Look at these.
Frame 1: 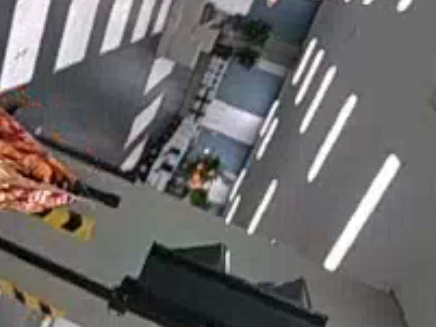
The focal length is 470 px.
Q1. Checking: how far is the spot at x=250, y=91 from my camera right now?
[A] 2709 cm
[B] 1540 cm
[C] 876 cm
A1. B

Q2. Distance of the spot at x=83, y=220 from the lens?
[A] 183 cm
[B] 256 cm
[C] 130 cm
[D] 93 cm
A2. B

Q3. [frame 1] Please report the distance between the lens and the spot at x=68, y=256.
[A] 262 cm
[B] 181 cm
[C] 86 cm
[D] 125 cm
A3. A

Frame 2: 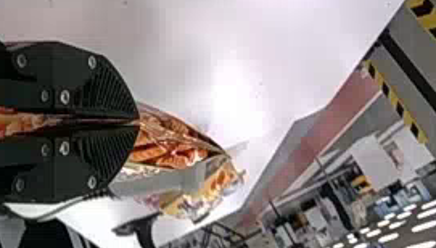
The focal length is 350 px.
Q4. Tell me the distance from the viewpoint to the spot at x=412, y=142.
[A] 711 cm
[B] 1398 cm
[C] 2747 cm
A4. A

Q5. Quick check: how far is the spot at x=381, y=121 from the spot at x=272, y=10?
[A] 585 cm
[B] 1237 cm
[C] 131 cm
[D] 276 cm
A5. A

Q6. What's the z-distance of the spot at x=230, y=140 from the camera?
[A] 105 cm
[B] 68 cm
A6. B

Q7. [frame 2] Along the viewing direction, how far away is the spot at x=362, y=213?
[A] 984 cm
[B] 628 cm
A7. A

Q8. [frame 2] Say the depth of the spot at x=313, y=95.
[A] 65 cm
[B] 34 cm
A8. A

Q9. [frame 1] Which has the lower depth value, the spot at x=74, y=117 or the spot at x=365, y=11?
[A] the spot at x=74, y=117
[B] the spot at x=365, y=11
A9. A

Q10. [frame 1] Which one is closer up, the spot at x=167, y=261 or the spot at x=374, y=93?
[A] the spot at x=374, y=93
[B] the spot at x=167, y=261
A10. B

